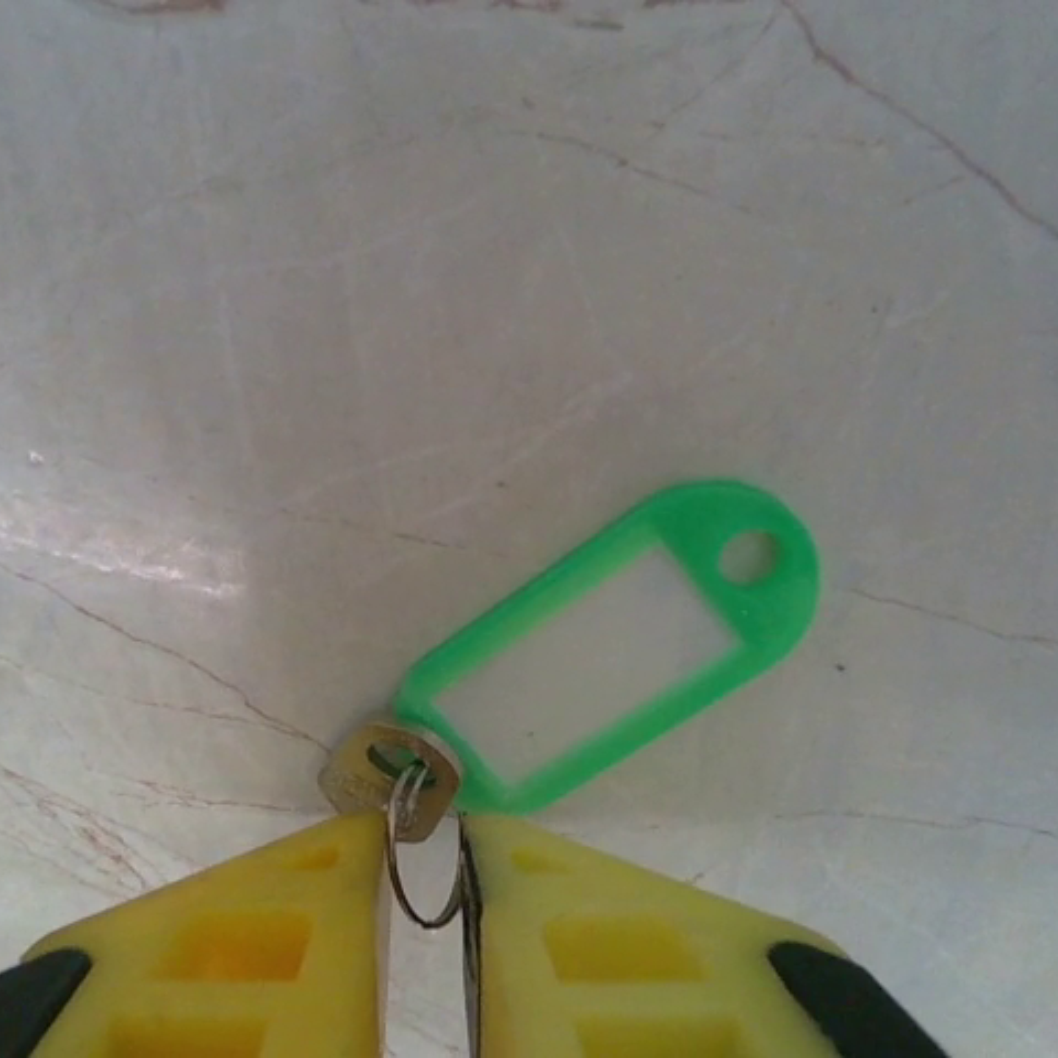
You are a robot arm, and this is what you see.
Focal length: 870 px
**Question:** Which object has less sideways clearance from the picture's left border, the small silver key located at (362, 772) or the green plastic tag located at (679, 530)?
**Answer:** the small silver key

**Question:** To start with the leftmost of the two items in the image, which should the arm pick up, the green plastic tag located at (679, 530) or the small silver key located at (362, 772)?
**Answer:** the small silver key

